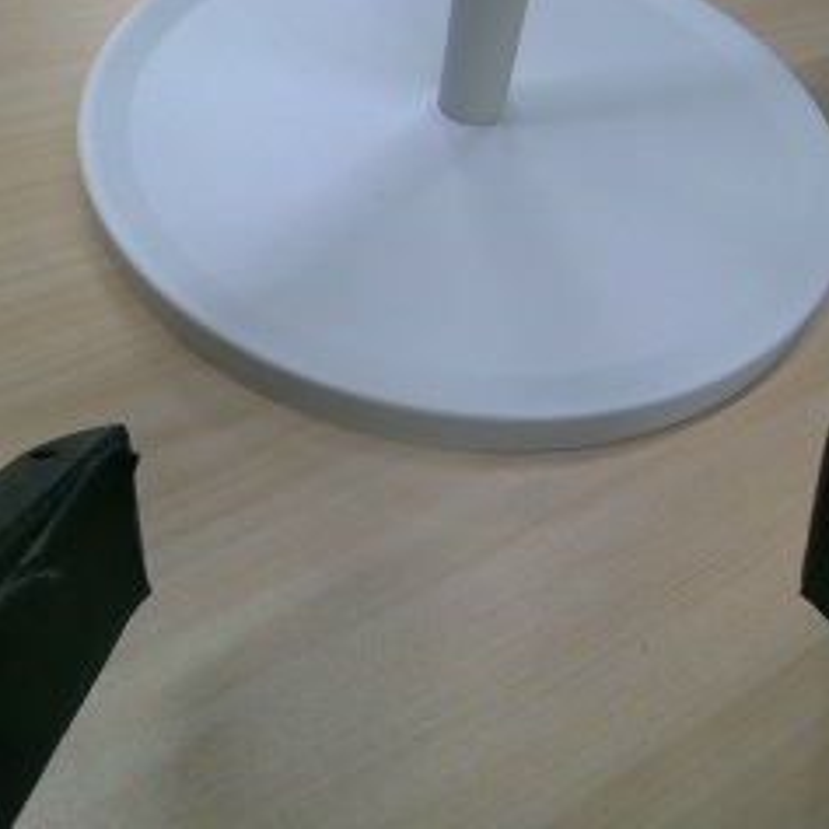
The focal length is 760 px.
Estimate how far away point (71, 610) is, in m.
0.075
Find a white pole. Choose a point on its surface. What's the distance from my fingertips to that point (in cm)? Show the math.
Where the fingertips would meet: at (468, 453), depth: about 11.2 cm
White pole: at (477, 50), depth: about 18.6 cm
Ahead = object depth - fingertip depth = 18.6 - 11.2 = 7.4 cm
Right of the fingertips: about 0.9 cm
Down from the fingertips: about -9.5 cm
Straight-line distance = sqrt(ahead^2 + right^2 + down^2) = sqrt(7.4^2 + 0.9^2 + (-9.5)^2) = 12.1 cm
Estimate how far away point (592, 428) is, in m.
0.156
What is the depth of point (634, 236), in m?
0.185
